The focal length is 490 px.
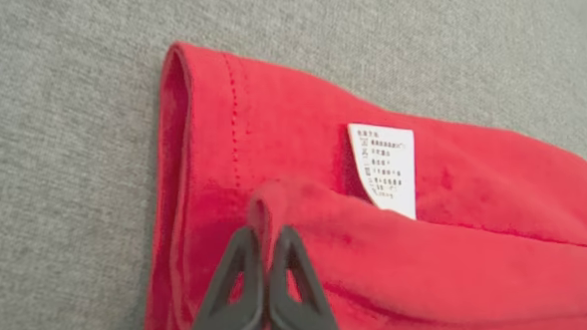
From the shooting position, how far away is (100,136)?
0.116 metres

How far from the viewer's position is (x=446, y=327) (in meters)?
0.172

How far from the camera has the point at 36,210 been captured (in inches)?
4.10

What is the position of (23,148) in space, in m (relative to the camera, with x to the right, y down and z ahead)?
(-0.061, -0.004, 0.105)

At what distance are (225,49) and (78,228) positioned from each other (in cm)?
6.8

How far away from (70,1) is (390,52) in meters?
0.117

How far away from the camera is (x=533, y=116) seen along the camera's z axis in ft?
0.831

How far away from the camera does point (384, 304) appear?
153 millimetres

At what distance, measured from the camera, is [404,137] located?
0.172 metres

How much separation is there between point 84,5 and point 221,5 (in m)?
0.042

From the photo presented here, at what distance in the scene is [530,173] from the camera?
0.215 meters

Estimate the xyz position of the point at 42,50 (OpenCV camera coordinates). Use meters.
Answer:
(-0.059, -0.027, 0.113)

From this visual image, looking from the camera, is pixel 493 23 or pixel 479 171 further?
pixel 493 23

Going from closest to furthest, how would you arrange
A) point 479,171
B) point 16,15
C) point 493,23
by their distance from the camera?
point 16,15
point 479,171
point 493,23

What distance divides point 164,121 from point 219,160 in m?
0.018

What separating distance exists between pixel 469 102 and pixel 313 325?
0.167m

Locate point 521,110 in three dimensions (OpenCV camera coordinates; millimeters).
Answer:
(108, -25, 247)

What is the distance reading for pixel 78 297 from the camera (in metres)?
0.106

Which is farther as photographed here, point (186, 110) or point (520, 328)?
point (520, 328)

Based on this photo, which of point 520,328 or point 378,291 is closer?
point 378,291

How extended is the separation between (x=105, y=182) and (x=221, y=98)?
0.038 meters

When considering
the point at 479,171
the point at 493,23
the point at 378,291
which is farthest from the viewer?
the point at 493,23

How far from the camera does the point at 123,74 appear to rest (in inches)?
4.88
